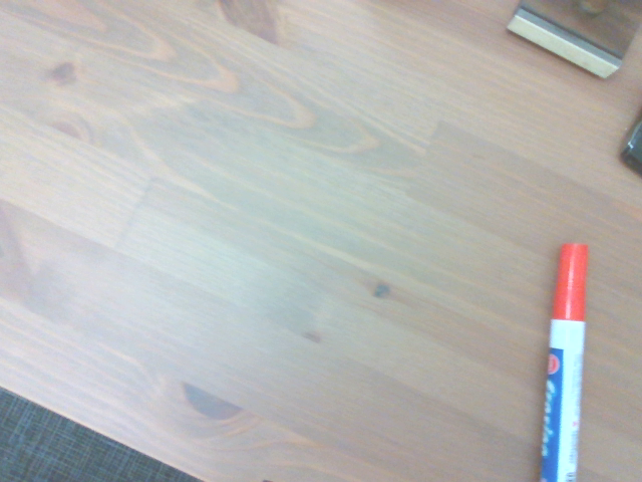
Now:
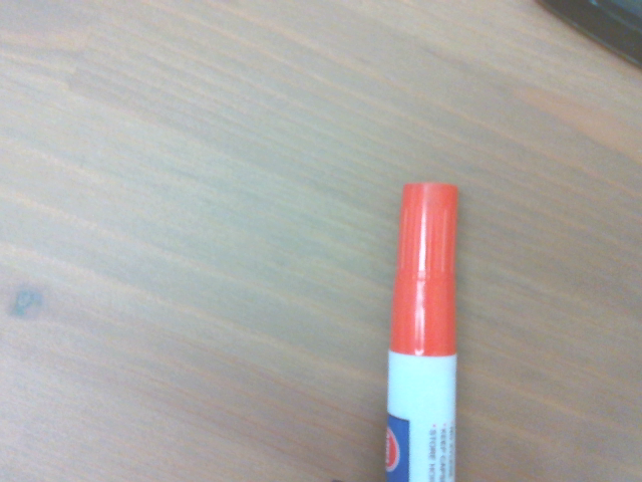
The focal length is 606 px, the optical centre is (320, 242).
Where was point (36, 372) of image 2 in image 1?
[386, 322]
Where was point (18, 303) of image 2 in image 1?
[377, 291]
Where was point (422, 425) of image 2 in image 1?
[569, 352]
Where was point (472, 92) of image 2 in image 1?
[591, 203]
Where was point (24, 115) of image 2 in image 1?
[385, 205]
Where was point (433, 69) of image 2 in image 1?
[573, 191]
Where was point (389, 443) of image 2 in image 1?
[552, 361]
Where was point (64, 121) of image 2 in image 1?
[403, 208]
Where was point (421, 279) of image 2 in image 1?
[570, 286]
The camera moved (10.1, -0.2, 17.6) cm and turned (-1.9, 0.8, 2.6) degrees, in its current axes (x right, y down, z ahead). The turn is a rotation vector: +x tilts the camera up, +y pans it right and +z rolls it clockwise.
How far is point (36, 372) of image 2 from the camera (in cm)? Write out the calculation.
Match in image 1: (386, 322)
Lens distortion: small
Without the rotation = (386, 322) rotated by (1.9, -0.8, -2.6) degrees = (380, 299)
Disparity in x = 380 - 36 = 344 px
Pixels from centre = 380 - 320 = 60 px
Depth = (focal length * move right - pixels from centre * move ahead) / disparity = (606 * 10.1 - 60 * 17.6) / 344 = (6120.6 - 1056) / 344 = 5064.6 / 344 = 14.7 cm
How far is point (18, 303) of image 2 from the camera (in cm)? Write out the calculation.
Match in image 1: (377, 291)
Lens distortion: small
Without the rotation = (377, 291) rotated by (1.9, -0.8, -2.6) degrees = (370, 268)
Disparity in x = 370 - 18 = 352 px
Pixels from centre = 370 - 320 = 50 px
Depth = (focal length * move right - pixels from centre * move ahead) / disparity = (606 * 10.1 - 50 * 17.6) / 352 = (6120.6 - 880) / 352 = 5240.6 / 352 = 14.9 cm
